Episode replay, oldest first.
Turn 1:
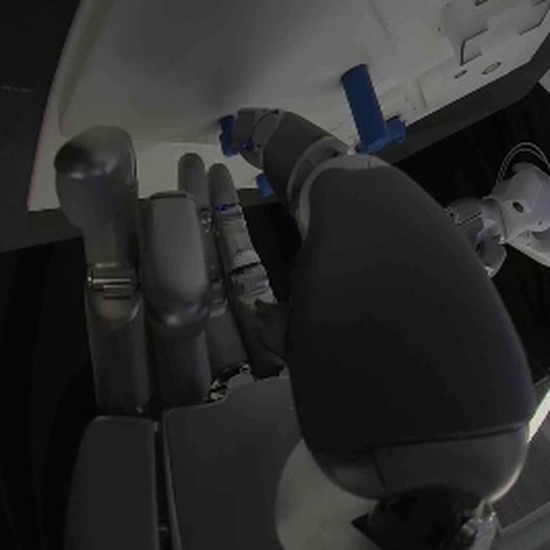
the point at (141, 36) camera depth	6 cm
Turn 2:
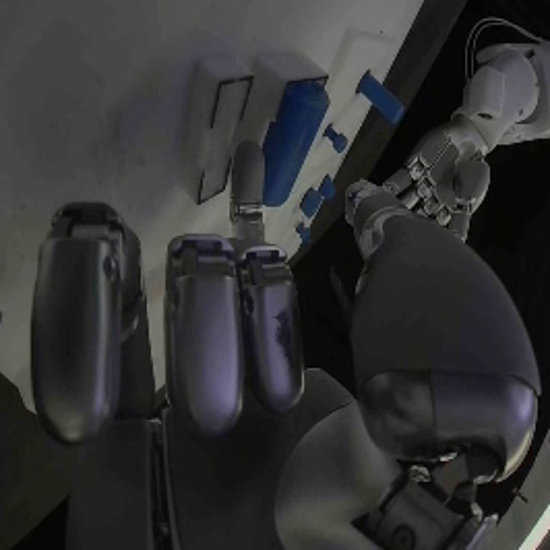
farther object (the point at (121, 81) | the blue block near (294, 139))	the blue block near (294, 139)
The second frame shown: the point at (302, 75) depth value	12 cm
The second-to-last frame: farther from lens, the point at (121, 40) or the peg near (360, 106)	the peg near (360, 106)
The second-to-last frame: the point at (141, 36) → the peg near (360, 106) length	11 cm
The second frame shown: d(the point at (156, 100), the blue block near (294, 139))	7 cm
